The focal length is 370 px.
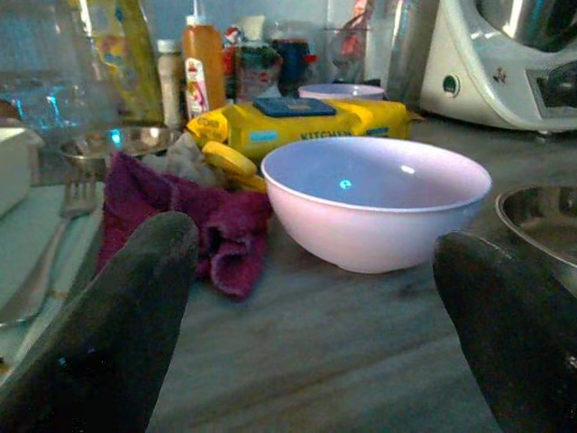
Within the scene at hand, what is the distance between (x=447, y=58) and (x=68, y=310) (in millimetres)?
678

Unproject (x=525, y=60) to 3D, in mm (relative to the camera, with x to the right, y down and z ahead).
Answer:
(359, -235, 553)

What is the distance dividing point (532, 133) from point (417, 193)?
0.431 metres

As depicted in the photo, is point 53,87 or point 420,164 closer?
point 420,164

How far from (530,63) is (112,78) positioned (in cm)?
64.3

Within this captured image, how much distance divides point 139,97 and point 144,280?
589 millimetres

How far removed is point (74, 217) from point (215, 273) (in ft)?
0.409

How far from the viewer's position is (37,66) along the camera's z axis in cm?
56.5

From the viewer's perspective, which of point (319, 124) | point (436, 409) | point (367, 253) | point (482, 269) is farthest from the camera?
point (319, 124)

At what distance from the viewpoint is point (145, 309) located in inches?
2.64

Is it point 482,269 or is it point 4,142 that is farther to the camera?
point 4,142

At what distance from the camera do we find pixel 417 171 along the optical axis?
27.5 centimetres

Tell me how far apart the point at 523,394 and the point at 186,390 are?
0.432ft

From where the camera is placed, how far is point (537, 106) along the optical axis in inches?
20.77

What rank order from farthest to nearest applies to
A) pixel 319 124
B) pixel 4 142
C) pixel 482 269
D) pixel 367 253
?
pixel 319 124 → pixel 4 142 → pixel 367 253 → pixel 482 269

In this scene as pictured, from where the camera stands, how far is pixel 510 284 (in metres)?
0.069

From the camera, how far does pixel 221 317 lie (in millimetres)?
196

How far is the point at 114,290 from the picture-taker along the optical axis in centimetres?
6.5

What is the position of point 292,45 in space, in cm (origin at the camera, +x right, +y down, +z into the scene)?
(0.4, -29.8, 64.1)

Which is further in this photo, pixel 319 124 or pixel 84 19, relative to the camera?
pixel 84 19

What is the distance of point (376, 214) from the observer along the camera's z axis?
0.578ft

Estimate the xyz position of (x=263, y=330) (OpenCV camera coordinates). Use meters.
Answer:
(-0.014, 0.059, 0.187)

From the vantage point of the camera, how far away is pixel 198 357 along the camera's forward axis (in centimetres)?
17.1
